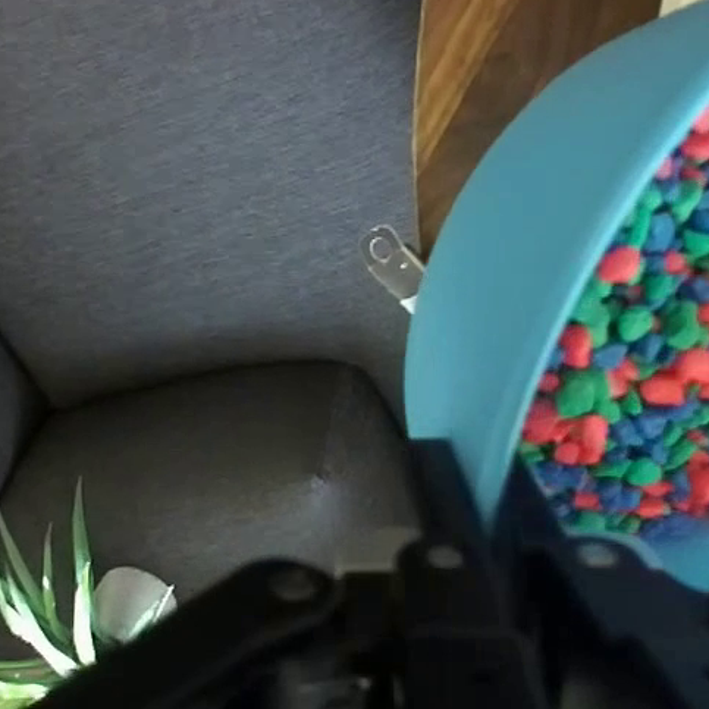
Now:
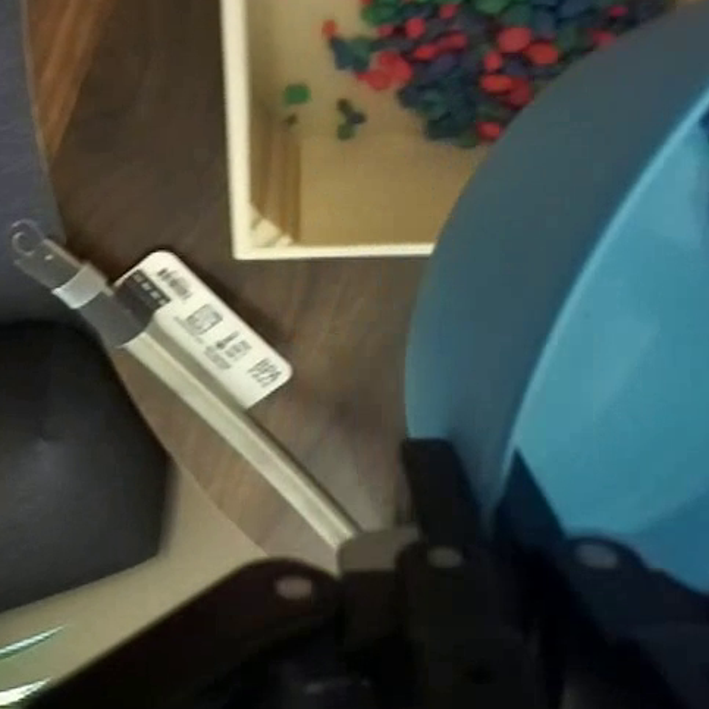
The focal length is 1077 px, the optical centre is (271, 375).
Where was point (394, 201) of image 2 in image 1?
out of view
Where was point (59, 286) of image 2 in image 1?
[405, 300]
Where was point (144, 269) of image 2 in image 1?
hidden
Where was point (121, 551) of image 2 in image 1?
hidden
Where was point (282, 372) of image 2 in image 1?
hidden
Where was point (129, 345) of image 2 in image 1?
hidden
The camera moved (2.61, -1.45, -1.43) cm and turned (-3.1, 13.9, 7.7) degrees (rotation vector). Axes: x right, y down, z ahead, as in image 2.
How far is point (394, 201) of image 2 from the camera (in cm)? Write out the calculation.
In image 1: out of view, so can't triangulate
Estimated depth ~ 32.2 cm
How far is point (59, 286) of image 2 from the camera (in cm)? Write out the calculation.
In image 1: (405, 300)
Lens distortion: small
With the camera's turn undone = (405, 300) rotated by (3.1, -13.9, -7.7) degrees = (128, 241)
Disparity in x = 128 - 59 = 69 px
Pixels from centre = 128 - 271 = -143 px
Depth = (focal length * move right - pixels from centre * move ahead) / disparity = (1077 * 2.61 - (-143) * (-1.43)) / 69 = (2810.97 - 204.49) / 69 = 2606.48 / 69 = 37.8 cm
